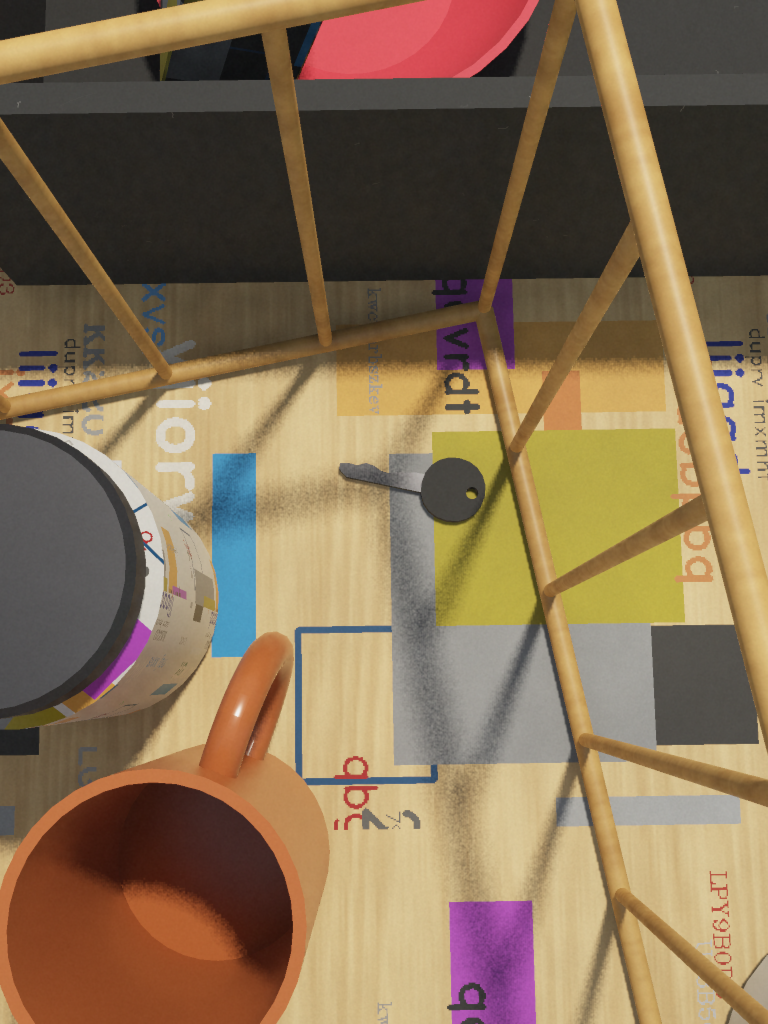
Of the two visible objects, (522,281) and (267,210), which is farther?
(522,281)

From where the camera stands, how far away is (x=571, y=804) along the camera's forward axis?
0.37 metres

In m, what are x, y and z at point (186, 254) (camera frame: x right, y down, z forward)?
(-0.063, -0.082, 0.369)

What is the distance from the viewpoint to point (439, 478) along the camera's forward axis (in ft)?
1.26

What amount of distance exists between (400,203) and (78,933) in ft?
0.72

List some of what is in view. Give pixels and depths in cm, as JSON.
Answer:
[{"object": "key", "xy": [432, 485], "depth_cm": 38.3}]

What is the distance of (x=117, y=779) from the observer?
0.860ft

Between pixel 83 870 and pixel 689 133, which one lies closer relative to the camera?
pixel 689 133

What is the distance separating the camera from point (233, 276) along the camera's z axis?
0.39m

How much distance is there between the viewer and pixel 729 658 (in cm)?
37.9

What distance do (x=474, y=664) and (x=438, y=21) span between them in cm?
22.1

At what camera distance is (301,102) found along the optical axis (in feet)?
0.91

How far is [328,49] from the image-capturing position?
40.0 cm

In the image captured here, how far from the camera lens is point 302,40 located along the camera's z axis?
32.1 cm

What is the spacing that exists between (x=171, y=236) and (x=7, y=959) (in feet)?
0.68

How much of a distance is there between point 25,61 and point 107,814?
214 mm

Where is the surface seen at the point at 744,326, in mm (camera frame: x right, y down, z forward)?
(122, -63, 395)

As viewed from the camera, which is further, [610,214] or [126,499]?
[610,214]
